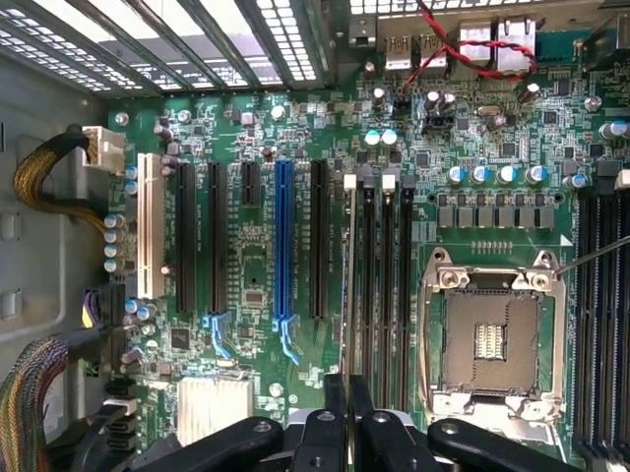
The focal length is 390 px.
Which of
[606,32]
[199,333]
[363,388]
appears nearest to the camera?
[363,388]

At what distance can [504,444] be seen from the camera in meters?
0.085

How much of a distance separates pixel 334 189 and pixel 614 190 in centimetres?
14.2

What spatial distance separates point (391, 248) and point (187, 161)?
133 millimetres

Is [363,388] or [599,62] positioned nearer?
[363,388]

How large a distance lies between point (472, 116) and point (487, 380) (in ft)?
0.482

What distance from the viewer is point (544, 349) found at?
0.210m

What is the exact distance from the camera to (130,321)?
0.232 m

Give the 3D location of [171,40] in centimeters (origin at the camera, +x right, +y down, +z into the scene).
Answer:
(-6.3, -8.9, 17.0)

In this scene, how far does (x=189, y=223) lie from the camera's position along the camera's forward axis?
23.4cm

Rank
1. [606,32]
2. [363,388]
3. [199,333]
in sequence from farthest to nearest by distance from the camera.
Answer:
[199,333]
[606,32]
[363,388]

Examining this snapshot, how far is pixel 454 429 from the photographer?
0.301ft

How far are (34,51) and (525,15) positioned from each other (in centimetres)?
23.0

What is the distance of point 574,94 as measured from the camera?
0.675ft

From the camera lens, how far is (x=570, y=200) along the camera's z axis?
0.207m

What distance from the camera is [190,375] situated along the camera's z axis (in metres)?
0.242

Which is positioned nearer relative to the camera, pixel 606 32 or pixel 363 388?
pixel 363 388

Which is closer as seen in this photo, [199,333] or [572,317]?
[572,317]

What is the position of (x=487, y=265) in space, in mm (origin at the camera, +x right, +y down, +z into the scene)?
(96, 14, 213)

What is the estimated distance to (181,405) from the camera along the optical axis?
23.1 cm

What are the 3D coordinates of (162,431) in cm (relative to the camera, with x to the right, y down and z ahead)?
(-9.6, 12.1, 24.4)

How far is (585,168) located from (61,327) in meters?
0.304

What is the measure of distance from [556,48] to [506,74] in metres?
0.037
